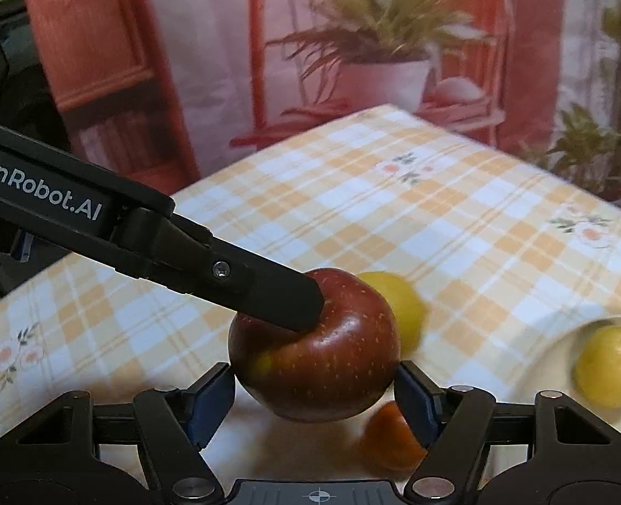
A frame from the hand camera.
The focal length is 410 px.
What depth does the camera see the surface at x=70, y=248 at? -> about 2.9 in
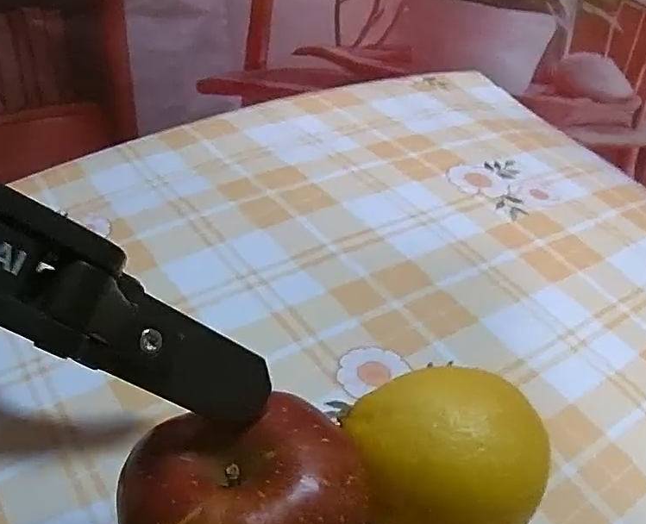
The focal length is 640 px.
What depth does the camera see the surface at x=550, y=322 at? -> about 11.2 in
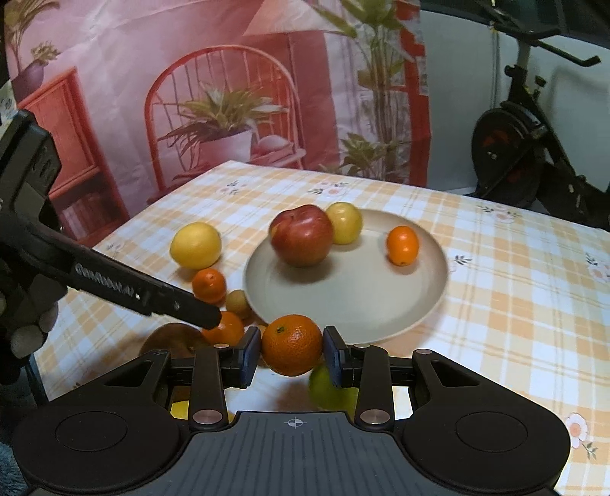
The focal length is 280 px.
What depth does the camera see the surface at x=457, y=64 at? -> about 37.8 in
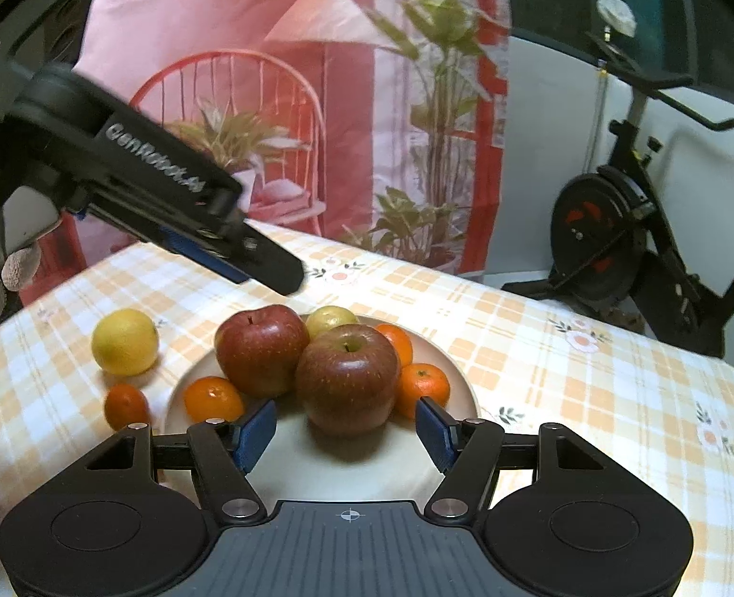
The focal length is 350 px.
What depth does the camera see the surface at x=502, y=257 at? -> about 56.7 in
